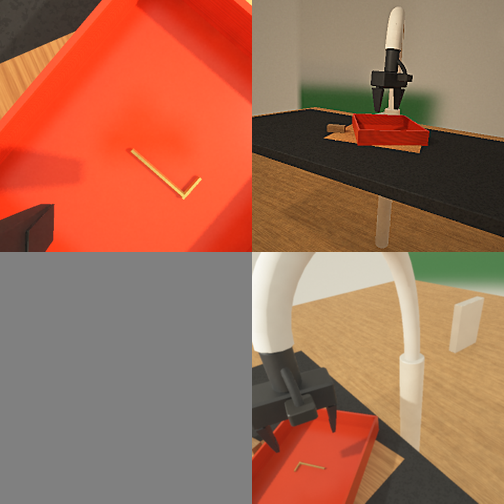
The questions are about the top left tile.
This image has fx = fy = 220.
Operator: Left or right: which way must the jaws travel to line up with the hex key at (164,178)?
Robot: Right, I think.
Operator: How far to go forward till I'm level with the hex key at (164,178)? No need to be exact.
Robot: It's 3 inches.
